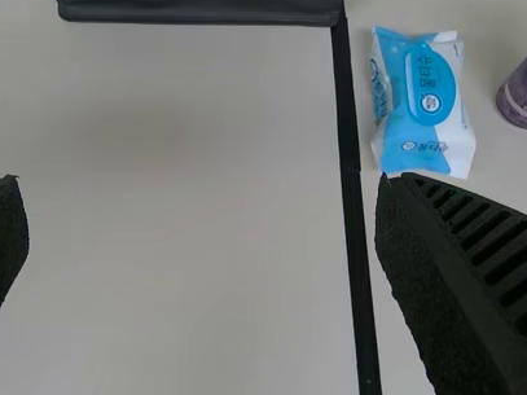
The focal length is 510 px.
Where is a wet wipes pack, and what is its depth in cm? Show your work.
Location: (425, 131)
Edges: (373, 104), (461, 101)
Size in the image = √((461 - 373)² + (104 - 101)²) = 88 px
Physical size ≈ 8.0 cm
Depth = focal length × physical size / size in the image = 510 × 8.0 / 88 = 46.4 cm
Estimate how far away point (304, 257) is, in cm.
43.7
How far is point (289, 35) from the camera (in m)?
0.535
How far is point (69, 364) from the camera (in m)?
0.399
